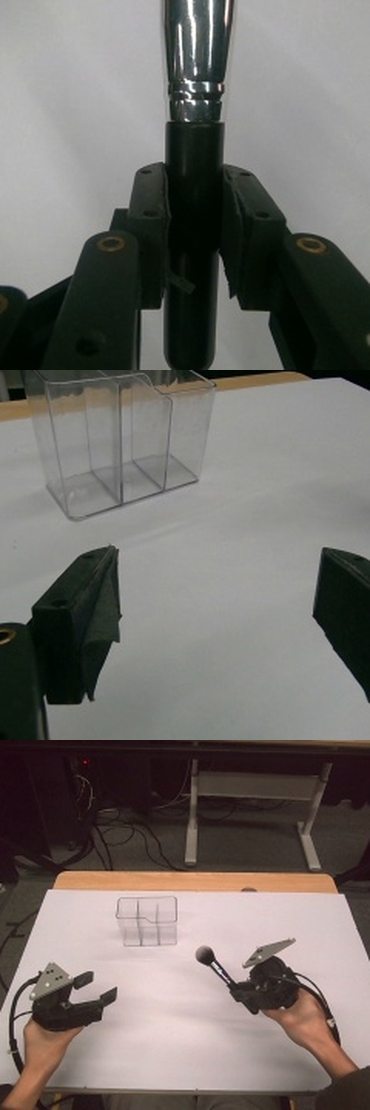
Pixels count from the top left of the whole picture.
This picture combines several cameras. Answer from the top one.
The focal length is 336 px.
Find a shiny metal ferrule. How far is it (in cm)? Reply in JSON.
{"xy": [196, 53], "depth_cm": 7.3}
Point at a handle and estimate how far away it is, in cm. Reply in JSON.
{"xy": [193, 231], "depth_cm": 8.4}
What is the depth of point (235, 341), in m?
0.15
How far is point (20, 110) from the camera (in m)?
0.20
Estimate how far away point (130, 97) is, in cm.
19.7
